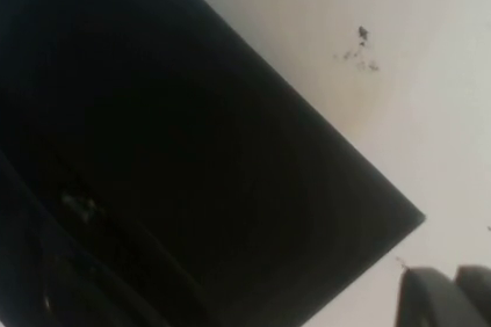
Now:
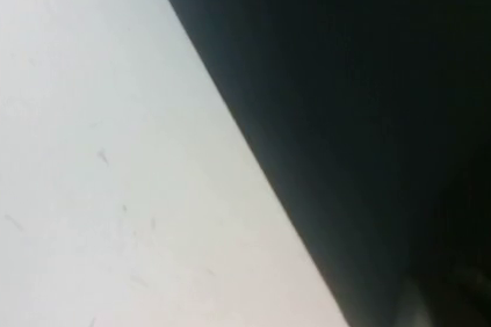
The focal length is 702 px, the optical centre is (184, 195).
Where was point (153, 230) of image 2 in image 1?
out of view
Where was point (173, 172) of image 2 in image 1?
out of view
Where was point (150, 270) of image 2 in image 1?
out of view
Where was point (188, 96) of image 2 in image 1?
out of view
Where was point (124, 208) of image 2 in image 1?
out of view
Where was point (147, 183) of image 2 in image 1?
out of view
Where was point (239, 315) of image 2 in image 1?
out of view
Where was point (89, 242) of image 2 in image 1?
out of view
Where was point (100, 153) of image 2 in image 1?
out of view
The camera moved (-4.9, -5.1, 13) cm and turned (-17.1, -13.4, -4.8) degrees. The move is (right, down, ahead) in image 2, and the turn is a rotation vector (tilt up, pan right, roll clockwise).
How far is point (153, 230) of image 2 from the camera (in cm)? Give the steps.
Match in image 1: out of view, so can't triangulate
Depth by eye ≈ 20.2 cm
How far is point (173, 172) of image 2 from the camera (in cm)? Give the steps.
Match in image 1: out of view, so can't triangulate
Depth by eye ≈ 19.4 cm
